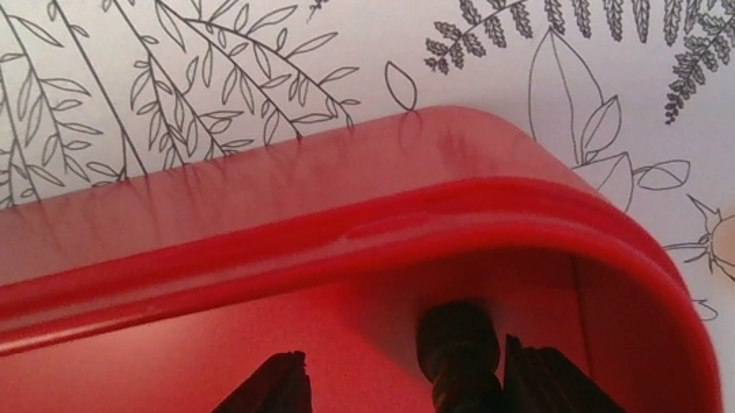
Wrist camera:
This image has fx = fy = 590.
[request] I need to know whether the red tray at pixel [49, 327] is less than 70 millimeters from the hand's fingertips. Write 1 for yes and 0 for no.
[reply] 1
